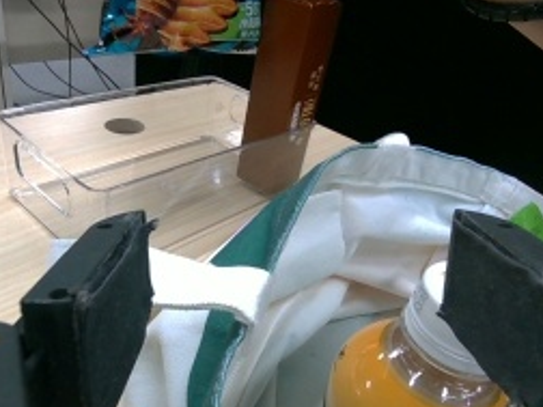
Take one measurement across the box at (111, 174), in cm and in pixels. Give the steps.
True span ≈ 20.8 cm
Opposite edges: (9, 191), (237, 155)
Span in the image = √((237 − 9)² + (191 − 155)²) = 231 px
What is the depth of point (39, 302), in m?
0.066
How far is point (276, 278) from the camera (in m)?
0.281
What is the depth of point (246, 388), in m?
0.260
